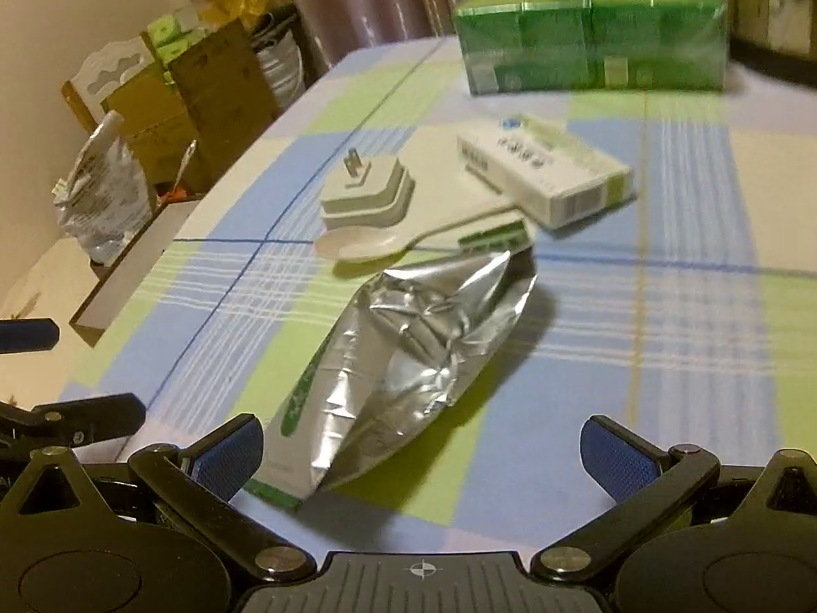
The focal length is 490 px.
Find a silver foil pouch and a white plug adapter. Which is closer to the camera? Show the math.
Silver foil pouch: pixel (416, 353), depth ~ 22.4 cm
White plug adapter: pixel (365, 191), depth ~ 34.2 cm
Comparison: 22.4 < 34.2
Closer to the camera: silver foil pouch
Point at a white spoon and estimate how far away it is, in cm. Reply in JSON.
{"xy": [358, 242], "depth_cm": 33.3}
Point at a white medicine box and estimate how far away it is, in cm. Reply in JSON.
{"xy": [546, 164], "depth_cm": 30.4}
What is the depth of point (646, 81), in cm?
39.1
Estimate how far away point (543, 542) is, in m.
0.177
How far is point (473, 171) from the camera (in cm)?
37.3
